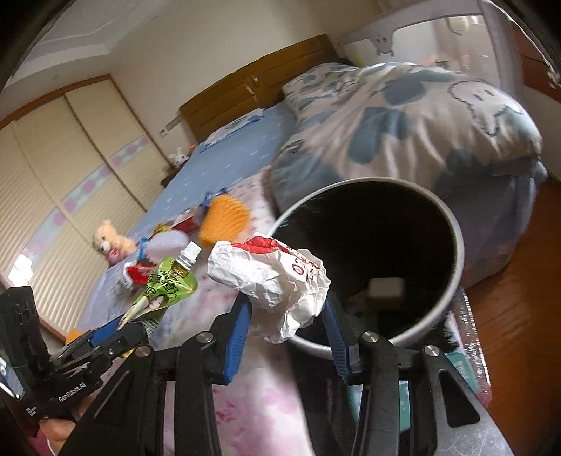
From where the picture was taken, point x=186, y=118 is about 1968 millimeters away.
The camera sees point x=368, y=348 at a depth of 69 millimeters.
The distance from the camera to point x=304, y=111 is 728 millimeters.
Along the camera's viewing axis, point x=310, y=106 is 733 millimeters out.
